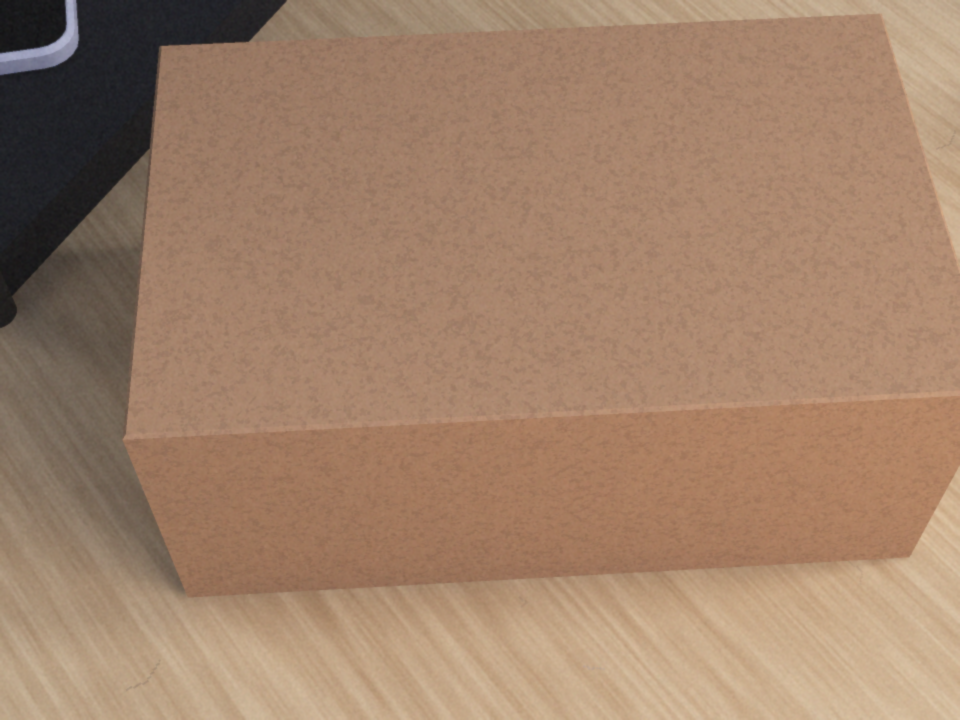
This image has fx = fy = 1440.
Q: Which is the more distant of the spot at x=40, y=79 and the spot at x=377, y=255? Answer in a sentence.
A: That would be the spot at x=40, y=79.
Q: What depth does the camera see the box at x=540, y=306 at? Answer in a sentence.
A: It's roughly 31.3 centimetres from the lens.
Q: Tell me the distance from the camera to the spot at x=380, y=486. Answer in a sentence.
A: I'd estimate 31.8 centimetres.
Q: Of the spot at x=139, y=201 and the spot at x=539, y=561, which has the smaller depth? Answer in a sentence.
A: The spot at x=539, y=561 is nearer.
Q: Tell me the distance from the camera to the spot at x=479, y=547. Answer in a sentence.
A: The depth is 34.5 centimetres.
Q: Is the spot at x=919, y=401 out past 20 centimetres from the camera? Yes or no?
A: yes
